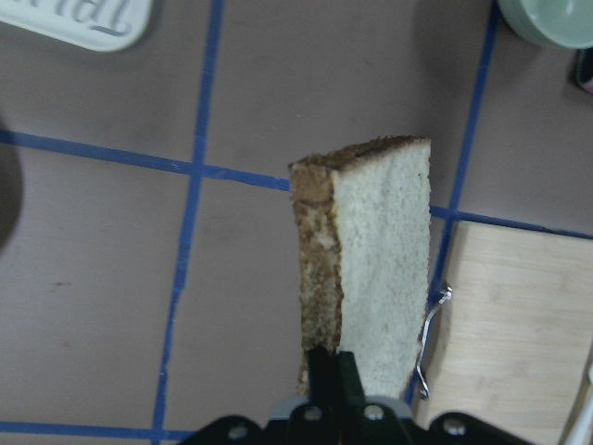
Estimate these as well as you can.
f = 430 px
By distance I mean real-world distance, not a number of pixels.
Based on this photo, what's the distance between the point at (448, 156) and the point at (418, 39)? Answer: 10.6 cm.
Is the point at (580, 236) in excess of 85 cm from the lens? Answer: Nope.
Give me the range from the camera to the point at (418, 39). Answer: 37.0 cm.
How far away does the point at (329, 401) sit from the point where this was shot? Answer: 12.1 cm.
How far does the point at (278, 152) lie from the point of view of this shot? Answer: 36.3 cm.
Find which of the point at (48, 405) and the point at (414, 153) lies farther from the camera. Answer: The point at (48, 405).
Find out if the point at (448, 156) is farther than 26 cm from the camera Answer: Yep.
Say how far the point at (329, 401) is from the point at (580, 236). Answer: 42.8 cm.
